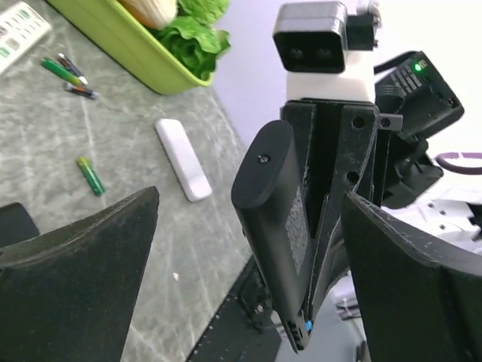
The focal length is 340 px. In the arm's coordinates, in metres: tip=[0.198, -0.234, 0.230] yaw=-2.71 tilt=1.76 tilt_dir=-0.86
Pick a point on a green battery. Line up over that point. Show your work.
Green battery: at (84, 164)
Going straight down, the gripper lands: left of the image
Error right in the image ~ -0.024 m (measured parallel to the ground, though from here the point appears right of the landing spot)
Error up in the image ~ 0.176 m
Image right, in the arm's axes = (cos(yaw), sin(yaw)) = (cos(-2.71), sin(-2.71)) = (-0.908, -0.418)
Image up, in the arm's axes = (-sin(yaw), cos(yaw)) = (0.418, -0.908)
Move = error right * image right + error up * image up = -0.024 * (-0.908, -0.418) + 0.176 * (0.418, -0.908) = (0.095, -0.150) m
Target = tip + move = (0.198, -0.234) + (0.095, -0.150) = (0.293, -0.384) m
Length of the move = sqrt(0.095**2 + (-0.150)**2) = 0.178 m
Lined up to begin with (within 0.02 m)? 0.178 >= 0.02, so no
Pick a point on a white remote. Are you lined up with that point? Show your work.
White remote: at (170, 131)
Going straight down, the gripper lands: left of the image
Error right in the image ~ 0.038 m
Error up in the image ~ 0.337 m
Image right, in the arm's axes = (cos(yaw), sin(yaw)) = (cos(-2.71), sin(-2.71)) = (-0.908, -0.418)
Image up, in the arm's axes = (-sin(yaw), cos(yaw)) = (0.418, -0.908)
Move = error right * image right + error up * image up = 0.038 * (-0.908, -0.418) + 0.337 * (0.418, -0.908) = (0.106, -0.322) m
Target = tip + move = (0.198, -0.234) + (0.106, -0.322) = (0.304, -0.556) m
Length of the move = sqrt(0.106**2 + (-0.322)**2) = 0.339 m
Lined up (within 0.02 m)? 0.339 >= 0.02, so no
